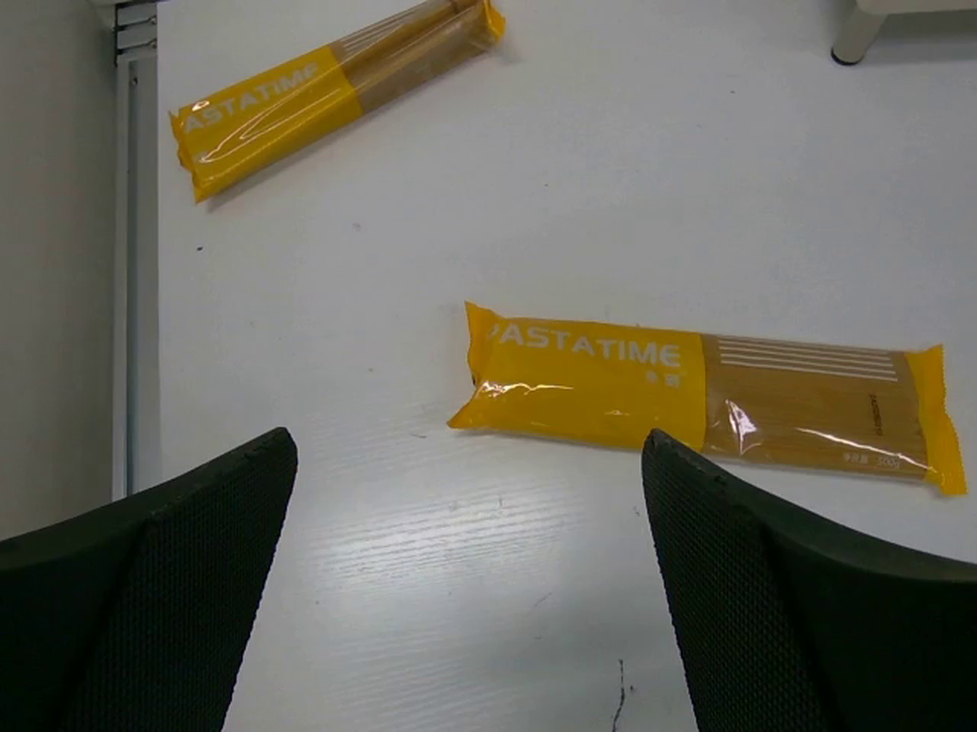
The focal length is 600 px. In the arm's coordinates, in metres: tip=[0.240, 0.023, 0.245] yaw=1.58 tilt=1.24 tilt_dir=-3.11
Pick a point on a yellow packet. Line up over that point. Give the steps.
Yellow packet: pixel (774, 403)
Spot straight below the gripper: (504, 532)
Gap right in the picture ≈ 0.166 m
Gap up in the picture ≈ 0.074 m
Picture right, in the arm's axes = (cos(yaw), sin(yaw)) = (cos(1.58), sin(1.58)) = (-0.009, 1.000)
Picture up, in the arm's axes = (-sin(yaw), cos(yaw)) = (-1.000, -0.009)
Move = gap right × picture right + gap up × picture up = 0.166 × (-0.009, 1.000) + 0.074 × (-1.000, -0.009) = (-0.075, 0.165) m
Target = tip + move = (0.240, 0.023) + (-0.075, 0.165) = (0.165, 0.188) m
Length of the move = √((-0.075)² + 0.165²) = 0.181 m
Already lined up (within 0.02 m)? 0.181 ≥ 0.02, so no
